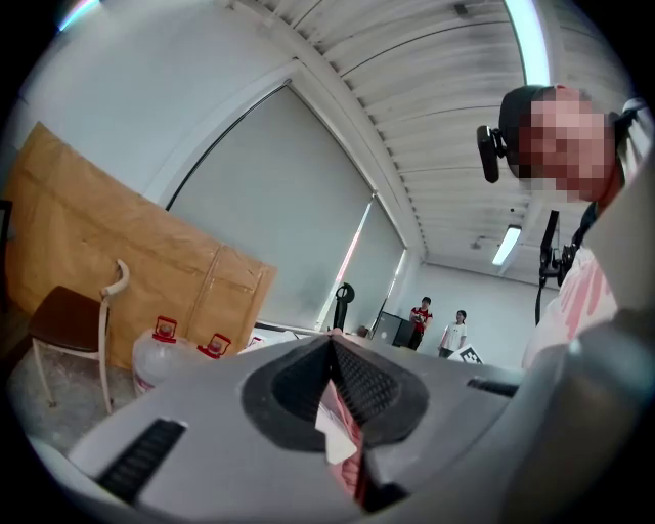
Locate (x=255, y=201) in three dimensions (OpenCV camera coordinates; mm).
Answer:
(-520, -437, 1016)

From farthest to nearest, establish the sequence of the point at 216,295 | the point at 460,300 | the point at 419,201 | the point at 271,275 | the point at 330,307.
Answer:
the point at 460,300 → the point at 419,201 → the point at 330,307 → the point at 271,275 → the point at 216,295

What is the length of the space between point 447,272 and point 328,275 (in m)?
3.343

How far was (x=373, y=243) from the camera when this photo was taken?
7.117ft

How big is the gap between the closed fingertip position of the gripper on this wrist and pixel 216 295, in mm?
911

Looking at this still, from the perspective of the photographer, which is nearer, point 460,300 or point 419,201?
point 419,201

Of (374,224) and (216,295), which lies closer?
(216,295)

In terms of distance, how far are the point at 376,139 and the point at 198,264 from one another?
6.706 ft

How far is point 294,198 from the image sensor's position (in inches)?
48.34

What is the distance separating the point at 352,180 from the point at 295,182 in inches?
31.36

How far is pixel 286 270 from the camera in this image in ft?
4.194

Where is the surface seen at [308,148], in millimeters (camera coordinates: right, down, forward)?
(-174, -1035, 1230)

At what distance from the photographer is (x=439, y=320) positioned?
9.420ft

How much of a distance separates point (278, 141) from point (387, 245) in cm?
215.4

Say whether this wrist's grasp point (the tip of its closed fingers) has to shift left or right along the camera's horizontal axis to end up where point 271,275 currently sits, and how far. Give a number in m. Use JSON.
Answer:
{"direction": "left", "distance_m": 0.379}

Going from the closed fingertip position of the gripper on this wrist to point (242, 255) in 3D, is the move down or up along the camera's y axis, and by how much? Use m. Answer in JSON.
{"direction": "up", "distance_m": 0.090}

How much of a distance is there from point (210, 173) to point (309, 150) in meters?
0.877

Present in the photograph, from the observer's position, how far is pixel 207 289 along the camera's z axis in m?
0.714

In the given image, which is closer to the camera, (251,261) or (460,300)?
(251,261)

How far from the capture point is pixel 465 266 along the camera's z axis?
2.945 m

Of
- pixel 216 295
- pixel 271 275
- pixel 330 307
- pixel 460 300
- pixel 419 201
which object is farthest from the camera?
pixel 460 300

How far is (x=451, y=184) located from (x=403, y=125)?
1010 millimetres

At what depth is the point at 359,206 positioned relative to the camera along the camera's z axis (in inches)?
72.72

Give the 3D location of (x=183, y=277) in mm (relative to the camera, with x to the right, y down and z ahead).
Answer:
(-733, 83, 619)

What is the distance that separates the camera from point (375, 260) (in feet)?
7.530

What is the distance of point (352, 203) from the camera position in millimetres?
1743

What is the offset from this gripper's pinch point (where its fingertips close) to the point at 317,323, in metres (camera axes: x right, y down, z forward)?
(-0.115, 0.632, 1.516)
